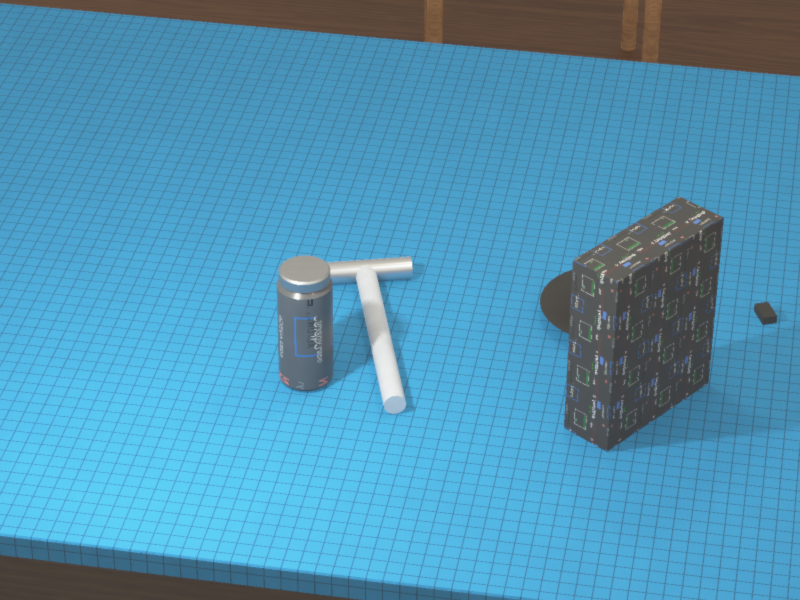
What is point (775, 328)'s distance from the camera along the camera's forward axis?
2.949 meters

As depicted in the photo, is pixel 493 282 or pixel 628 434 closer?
pixel 628 434

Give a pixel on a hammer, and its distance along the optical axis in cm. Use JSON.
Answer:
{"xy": [377, 317], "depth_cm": 291.7}

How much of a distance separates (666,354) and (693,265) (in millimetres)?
105

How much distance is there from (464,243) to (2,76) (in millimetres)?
737

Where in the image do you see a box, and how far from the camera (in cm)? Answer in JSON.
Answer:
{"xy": [642, 322], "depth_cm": 269.6}

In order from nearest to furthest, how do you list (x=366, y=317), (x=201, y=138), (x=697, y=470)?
(x=697, y=470) < (x=366, y=317) < (x=201, y=138)

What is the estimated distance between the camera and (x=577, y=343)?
106.81 inches

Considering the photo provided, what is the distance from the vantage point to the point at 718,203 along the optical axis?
317.3 cm

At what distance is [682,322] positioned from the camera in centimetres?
275.9

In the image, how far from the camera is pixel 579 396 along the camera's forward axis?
2.747 metres

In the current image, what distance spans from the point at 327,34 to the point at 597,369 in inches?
38.83

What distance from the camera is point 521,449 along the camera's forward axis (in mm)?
2756

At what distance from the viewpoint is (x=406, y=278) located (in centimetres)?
301.9

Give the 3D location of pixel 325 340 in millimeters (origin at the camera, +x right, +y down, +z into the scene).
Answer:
(-82, 45, 2807)

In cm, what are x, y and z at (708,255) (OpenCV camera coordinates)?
(33.3, -4.8, 274.1)

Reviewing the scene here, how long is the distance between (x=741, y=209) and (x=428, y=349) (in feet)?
1.628

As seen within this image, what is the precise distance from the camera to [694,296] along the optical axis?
275.5 cm

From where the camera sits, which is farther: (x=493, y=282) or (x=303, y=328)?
(x=493, y=282)
